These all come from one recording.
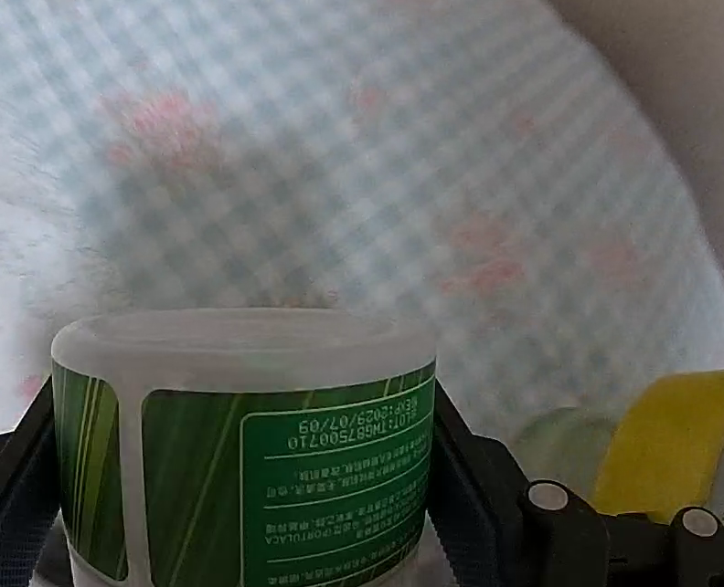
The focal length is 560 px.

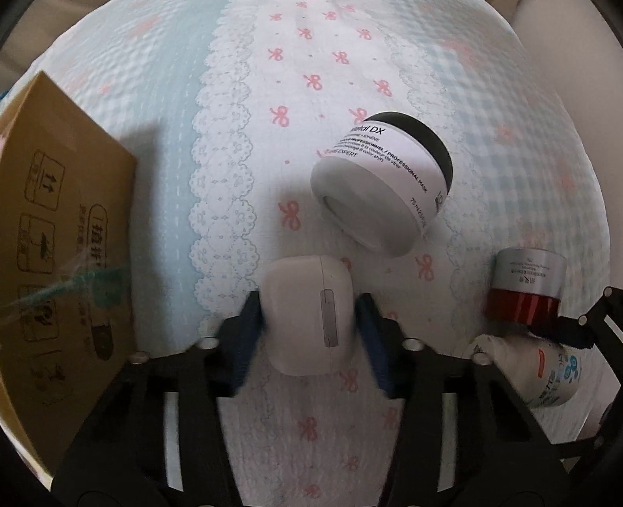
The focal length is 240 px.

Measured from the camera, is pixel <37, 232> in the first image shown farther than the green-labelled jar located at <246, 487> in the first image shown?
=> yes
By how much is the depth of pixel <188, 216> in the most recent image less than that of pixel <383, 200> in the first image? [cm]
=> 14 centimetres
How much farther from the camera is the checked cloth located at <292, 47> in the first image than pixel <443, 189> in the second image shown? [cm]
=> 17 centimetres
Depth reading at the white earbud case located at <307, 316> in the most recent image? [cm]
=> 11 centimetres
